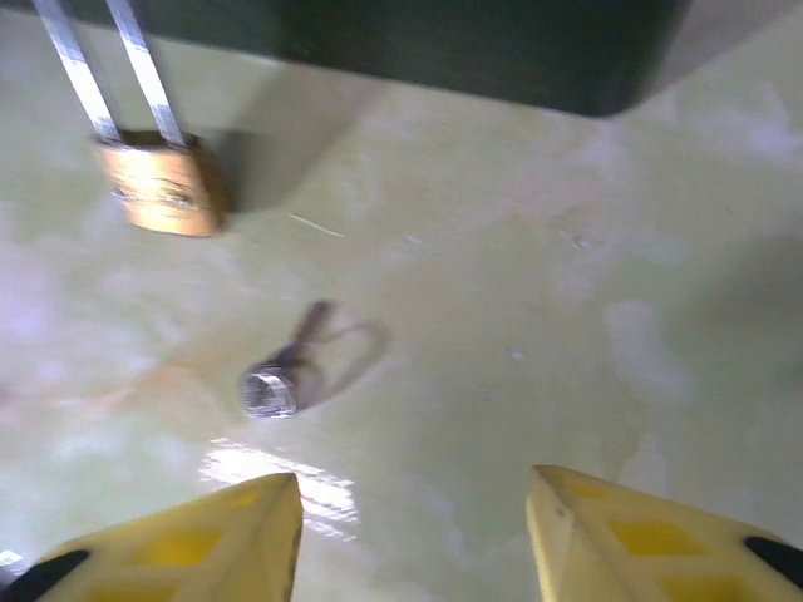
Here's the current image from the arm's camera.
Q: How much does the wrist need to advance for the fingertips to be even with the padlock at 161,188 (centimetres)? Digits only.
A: 5.8
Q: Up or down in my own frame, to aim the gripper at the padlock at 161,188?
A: up
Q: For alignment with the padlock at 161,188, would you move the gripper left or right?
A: left
